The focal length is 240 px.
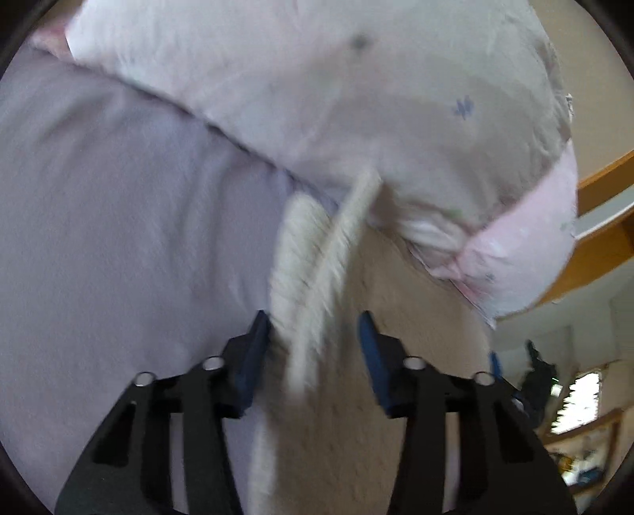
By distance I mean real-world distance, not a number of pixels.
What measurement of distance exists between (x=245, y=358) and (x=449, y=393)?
0.070 metres

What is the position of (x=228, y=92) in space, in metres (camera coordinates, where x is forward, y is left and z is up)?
(0.149, 0.068, 0.132)

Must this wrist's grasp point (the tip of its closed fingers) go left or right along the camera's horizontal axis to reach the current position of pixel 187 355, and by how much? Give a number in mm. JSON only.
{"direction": "left", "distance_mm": 64}

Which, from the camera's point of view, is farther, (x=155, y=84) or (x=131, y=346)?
(x=155, y=84)

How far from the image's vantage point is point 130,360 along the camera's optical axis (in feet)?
0.272

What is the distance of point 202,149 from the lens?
163mm

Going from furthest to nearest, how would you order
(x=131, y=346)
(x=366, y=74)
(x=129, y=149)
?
(x=366, y=74) → (x=129, y=149) → (x=131, y=346)

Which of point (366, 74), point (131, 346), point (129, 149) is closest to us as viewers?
point (131, 346)

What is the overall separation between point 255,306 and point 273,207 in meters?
0.082

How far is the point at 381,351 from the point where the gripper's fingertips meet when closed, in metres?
0.051

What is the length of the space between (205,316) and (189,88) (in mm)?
177

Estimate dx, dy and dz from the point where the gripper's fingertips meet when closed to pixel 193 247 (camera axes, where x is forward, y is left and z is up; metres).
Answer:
(0.001, 0.072, 0.043)

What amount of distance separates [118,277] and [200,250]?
0.054 m

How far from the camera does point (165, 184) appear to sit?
0.130m

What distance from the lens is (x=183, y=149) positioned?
151mm

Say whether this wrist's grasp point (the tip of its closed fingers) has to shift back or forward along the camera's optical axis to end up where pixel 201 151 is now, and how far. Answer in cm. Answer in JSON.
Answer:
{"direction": "forward", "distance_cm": 3.1}

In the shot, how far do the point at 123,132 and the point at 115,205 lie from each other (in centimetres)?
7.0

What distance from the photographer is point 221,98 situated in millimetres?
153

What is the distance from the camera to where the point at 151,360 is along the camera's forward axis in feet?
0.294

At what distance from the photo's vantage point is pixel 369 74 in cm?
14.4

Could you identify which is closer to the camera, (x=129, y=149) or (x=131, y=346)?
(x=131, y=346)

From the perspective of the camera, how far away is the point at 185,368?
0.101m

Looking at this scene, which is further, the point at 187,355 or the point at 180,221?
the point at 180,221

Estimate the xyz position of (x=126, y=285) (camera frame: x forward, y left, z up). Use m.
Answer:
(0.091, 0.091, -0.012)

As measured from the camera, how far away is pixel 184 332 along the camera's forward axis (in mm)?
107

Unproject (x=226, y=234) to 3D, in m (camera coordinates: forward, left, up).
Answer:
(0.152, 0.058, 0.017)

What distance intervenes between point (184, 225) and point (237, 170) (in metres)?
0.073
